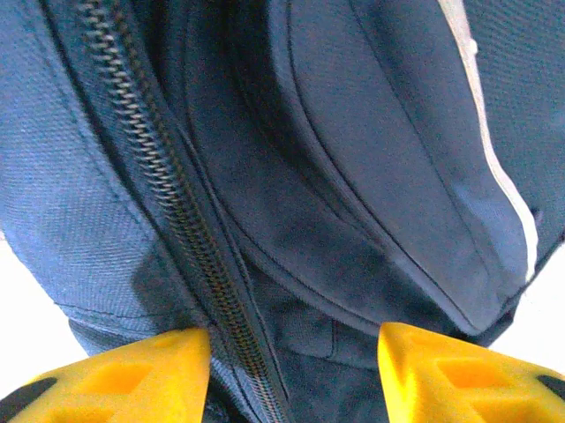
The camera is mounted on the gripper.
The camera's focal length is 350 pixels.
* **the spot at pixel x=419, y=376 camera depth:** 6.4 centimeters
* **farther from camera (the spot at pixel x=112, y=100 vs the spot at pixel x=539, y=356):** the spot at pixel x=539, y=356
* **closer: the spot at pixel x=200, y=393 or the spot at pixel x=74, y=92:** the spot at pixel x=74, y=92
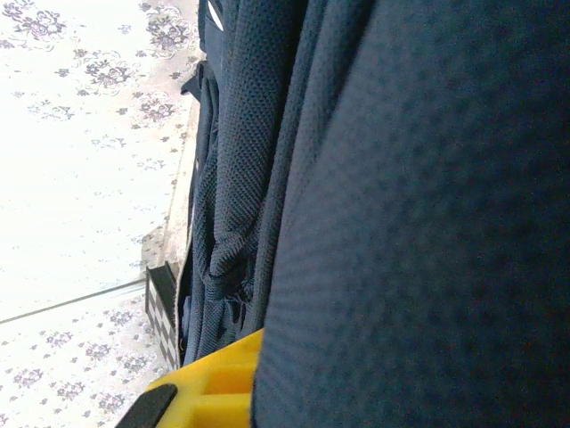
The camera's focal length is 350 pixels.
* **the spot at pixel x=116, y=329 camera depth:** 80.8 centimeters
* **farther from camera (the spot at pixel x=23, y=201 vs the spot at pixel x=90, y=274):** the spot at pixel x=90, y=274
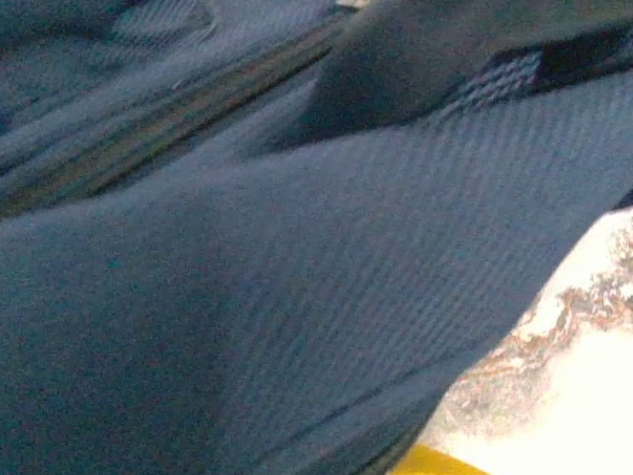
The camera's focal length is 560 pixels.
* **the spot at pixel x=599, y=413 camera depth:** 22.3 centimeters
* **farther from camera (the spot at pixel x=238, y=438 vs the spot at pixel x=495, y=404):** the spot at pixel x=495, y=404
